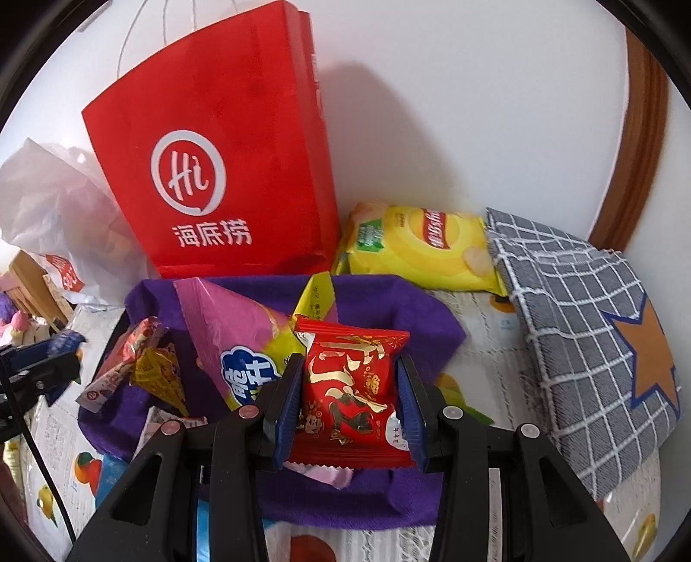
The scene depth at the spot at pixel <497, 274> is 256 mm.
From the viewpoint of this photo, the spot at pixel <358, 297> is 252 mm away.
Looking through the camera, the spot at pixel <288, 237> is about 223 mm away.
distance from the spot at pixel <216, 146> to the spot at pixel <197, 210> is roughly 68 mm
